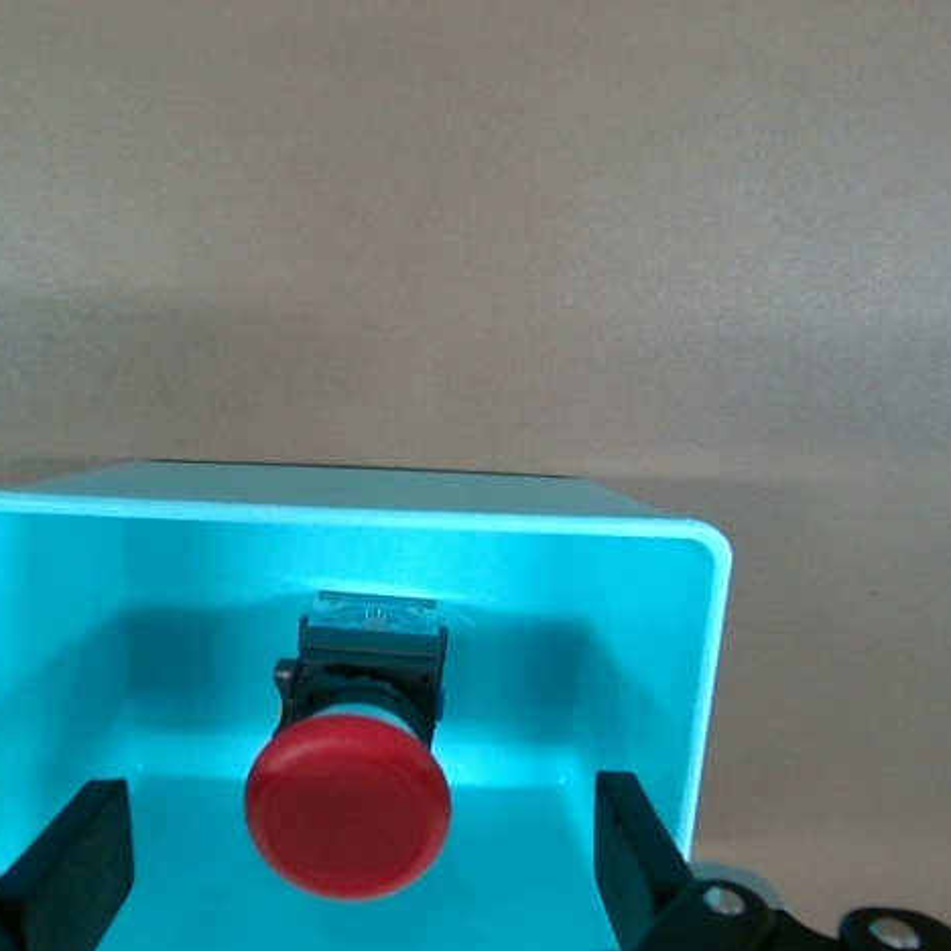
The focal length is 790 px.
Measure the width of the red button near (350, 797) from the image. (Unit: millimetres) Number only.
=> 39
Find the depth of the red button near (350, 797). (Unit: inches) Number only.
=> 5.8
